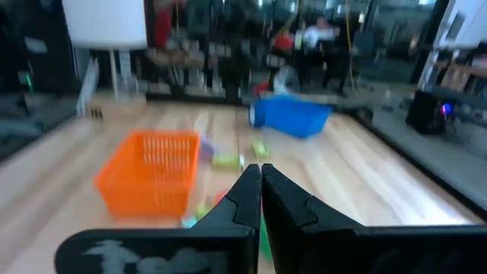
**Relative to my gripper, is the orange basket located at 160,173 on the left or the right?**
left

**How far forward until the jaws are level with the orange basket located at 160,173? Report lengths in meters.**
roughly 0.258 meters

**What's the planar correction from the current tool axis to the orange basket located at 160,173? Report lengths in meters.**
left by 0.145 meters; down by 0.143 meters

